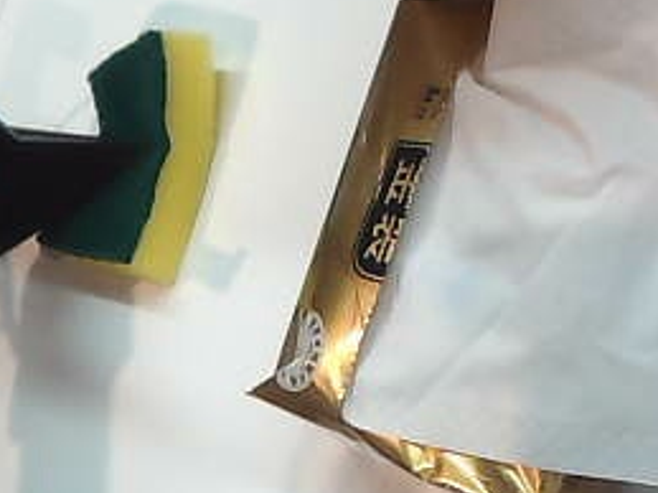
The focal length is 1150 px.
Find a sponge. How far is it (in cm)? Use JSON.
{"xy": [156, 85], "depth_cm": 49.9}
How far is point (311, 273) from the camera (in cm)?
34.4
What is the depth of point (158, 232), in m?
0.487
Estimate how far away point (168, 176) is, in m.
0.491
